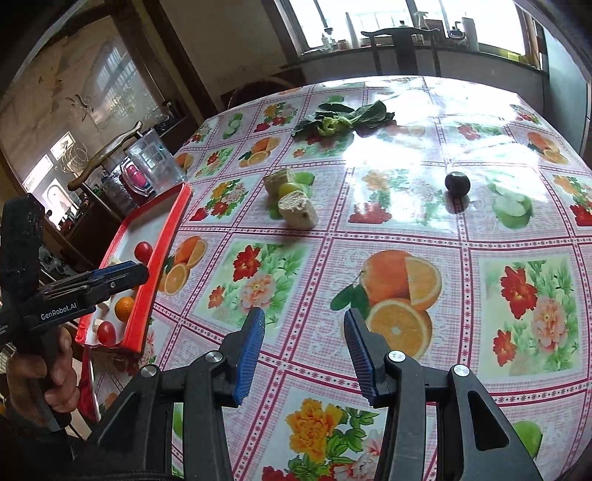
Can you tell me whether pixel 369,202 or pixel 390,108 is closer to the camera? pixel 369,202
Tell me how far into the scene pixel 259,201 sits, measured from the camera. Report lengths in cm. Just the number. 28.8
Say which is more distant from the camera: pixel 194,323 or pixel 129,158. pixel 129,158
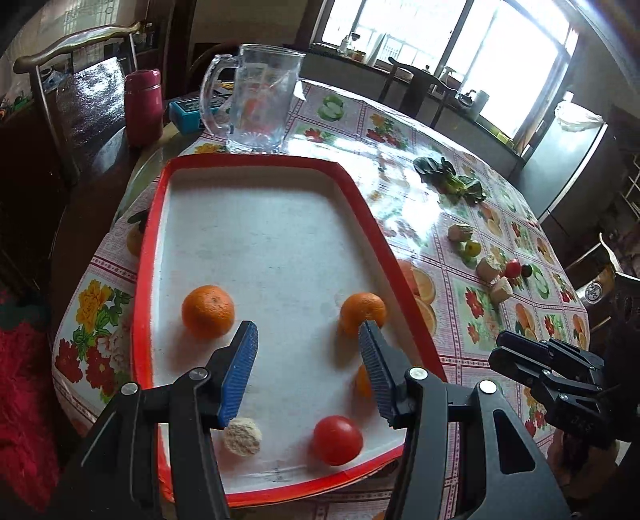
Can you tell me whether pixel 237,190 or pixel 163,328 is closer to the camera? pixel 163,328
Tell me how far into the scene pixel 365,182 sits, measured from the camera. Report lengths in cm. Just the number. 33.7
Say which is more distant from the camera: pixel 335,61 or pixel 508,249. pixel 335,61
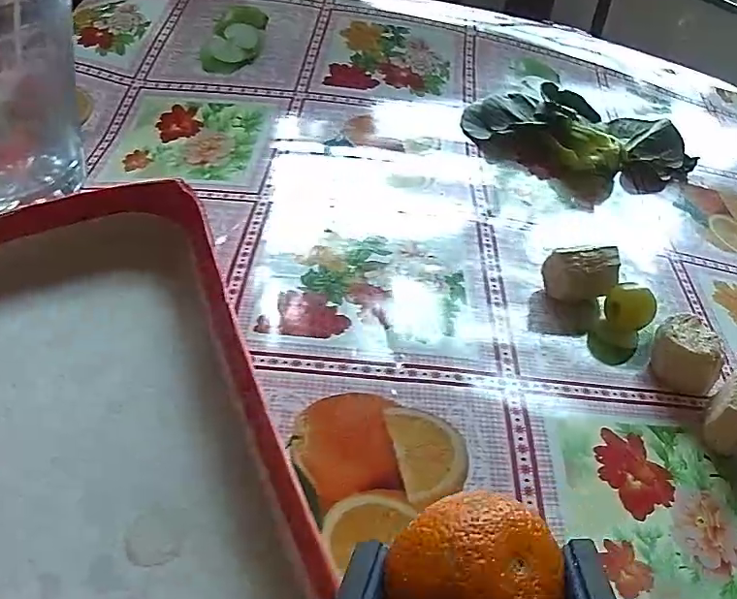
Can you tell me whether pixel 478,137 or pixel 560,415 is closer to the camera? pixel 560,415
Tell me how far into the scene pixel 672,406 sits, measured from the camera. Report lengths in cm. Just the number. 24.5
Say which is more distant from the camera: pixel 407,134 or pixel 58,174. pixel 407,134
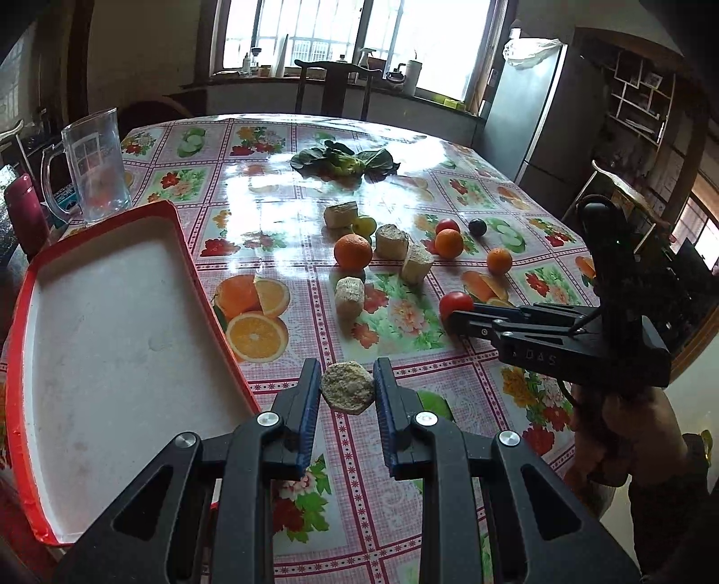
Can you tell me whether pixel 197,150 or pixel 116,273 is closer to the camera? pixel 116,273
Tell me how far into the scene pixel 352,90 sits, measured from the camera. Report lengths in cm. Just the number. 122.8
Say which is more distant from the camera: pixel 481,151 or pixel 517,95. pixel 481,151
